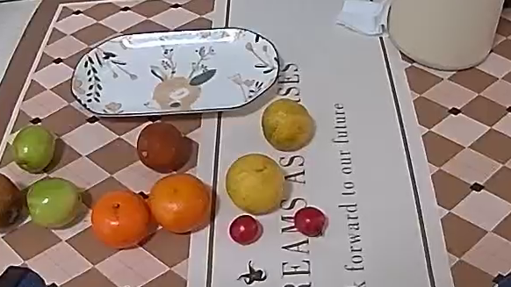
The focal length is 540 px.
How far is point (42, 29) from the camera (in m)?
0.82
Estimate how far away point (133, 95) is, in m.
0.70
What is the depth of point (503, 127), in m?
0.66
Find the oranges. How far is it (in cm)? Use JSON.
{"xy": [122, 219], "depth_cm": 53.7}
